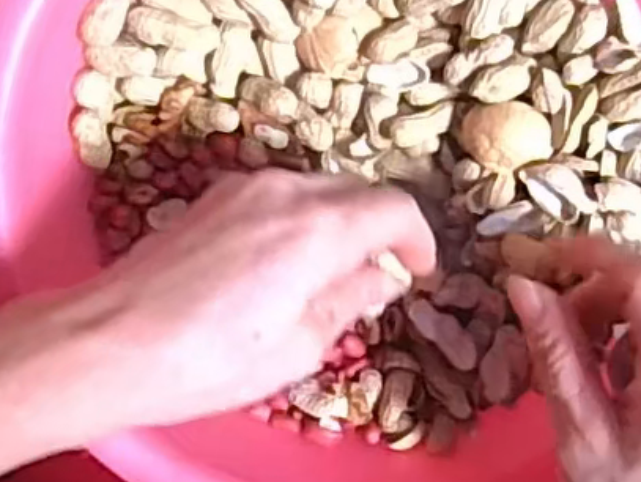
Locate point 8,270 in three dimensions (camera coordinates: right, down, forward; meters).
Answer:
(-0.102, 0.009, 0.303)

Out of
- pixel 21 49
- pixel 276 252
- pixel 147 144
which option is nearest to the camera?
pixel 276 252

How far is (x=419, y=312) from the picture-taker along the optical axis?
35.1 cm

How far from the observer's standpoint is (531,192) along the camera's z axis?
333mm

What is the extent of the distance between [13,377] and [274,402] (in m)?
0.135

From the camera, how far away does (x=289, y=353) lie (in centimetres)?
26.8

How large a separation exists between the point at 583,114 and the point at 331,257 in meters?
0.122

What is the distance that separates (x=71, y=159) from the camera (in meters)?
0.337

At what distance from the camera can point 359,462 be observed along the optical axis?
13.75 inches

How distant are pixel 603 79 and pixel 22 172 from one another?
212 mm

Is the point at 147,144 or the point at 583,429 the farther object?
the point at 147,144

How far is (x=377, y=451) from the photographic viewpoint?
0.353 meters

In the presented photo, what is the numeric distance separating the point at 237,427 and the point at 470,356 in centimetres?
9.5

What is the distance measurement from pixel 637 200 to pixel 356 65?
118 millimetres

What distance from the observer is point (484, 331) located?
35.7 centimetres

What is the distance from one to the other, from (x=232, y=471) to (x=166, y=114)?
0.134 meters

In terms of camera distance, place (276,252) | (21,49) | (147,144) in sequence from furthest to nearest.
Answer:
(147,144)
(21,49)
(276,252)

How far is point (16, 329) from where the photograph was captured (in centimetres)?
25.8

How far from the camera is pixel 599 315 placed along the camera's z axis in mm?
282

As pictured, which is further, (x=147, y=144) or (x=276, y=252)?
(x=147, y=144)

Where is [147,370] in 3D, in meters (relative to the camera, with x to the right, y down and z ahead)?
(-0.047, 0.035, 0.252)

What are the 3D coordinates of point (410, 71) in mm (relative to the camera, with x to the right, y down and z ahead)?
(36, -67, 348)

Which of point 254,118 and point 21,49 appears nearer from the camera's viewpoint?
point 21,49
